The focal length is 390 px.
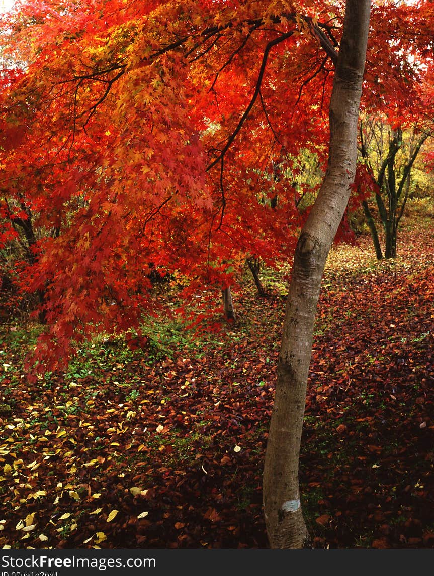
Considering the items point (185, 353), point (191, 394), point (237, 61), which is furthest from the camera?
point (185, 353)

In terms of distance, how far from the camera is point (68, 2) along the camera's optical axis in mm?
6455

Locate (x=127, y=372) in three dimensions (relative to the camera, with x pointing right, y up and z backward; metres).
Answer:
(-1.73, -1.63, -7.52)

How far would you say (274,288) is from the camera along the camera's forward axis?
41.2 feet

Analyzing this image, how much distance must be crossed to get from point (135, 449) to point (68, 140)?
3.82 meters

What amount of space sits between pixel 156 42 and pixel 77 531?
14.9 feet

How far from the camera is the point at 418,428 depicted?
3876 millimetres

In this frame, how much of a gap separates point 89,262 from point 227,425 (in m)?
3.23

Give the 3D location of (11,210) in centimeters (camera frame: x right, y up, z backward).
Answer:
(-470, 178, -894)

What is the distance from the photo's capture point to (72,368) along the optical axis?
763 centimetres

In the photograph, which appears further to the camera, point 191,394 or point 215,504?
point 191,394

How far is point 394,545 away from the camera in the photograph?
9.29ft

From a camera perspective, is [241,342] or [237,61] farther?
[241,342]

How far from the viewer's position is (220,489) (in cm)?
391

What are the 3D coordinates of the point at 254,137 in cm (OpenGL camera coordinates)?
(55, 224, -582)

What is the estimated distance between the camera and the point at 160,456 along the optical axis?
4.77 m

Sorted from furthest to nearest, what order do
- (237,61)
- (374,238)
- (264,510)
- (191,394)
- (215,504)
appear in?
1. (374,238)
2. (191,394)
3. (237,61)
4. (215,504)
5. (264,510)

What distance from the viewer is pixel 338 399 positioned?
5.10 meters

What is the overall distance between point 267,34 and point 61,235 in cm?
318

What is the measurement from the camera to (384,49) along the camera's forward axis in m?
4.55

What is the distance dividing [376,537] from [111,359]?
20.1ft

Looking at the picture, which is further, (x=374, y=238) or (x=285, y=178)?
(x=374, y=238)

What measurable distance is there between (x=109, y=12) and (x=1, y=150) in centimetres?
191
